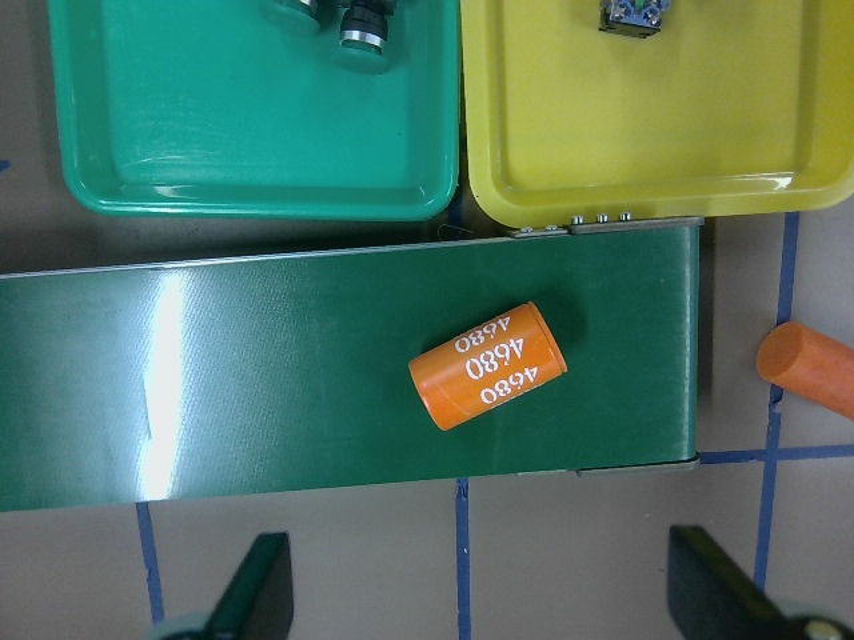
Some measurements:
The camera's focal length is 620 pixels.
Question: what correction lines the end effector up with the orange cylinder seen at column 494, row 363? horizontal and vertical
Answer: 2.4 cm to the right / 1.6 cm up

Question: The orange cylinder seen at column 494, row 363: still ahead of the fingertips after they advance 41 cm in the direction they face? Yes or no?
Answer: No

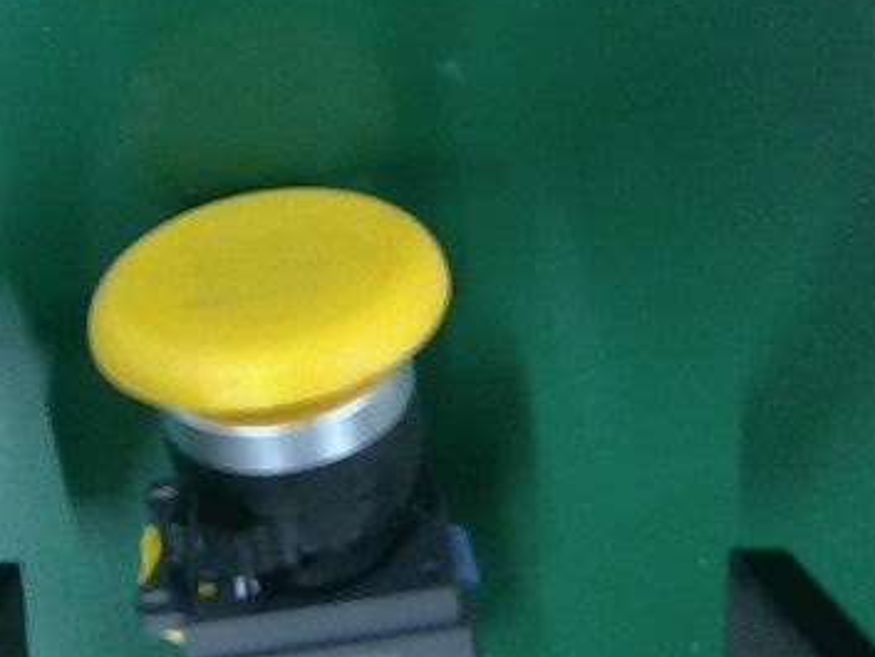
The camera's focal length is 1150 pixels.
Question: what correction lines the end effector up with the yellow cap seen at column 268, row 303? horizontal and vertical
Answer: 1.4 cm to the left / 4.7 cm up

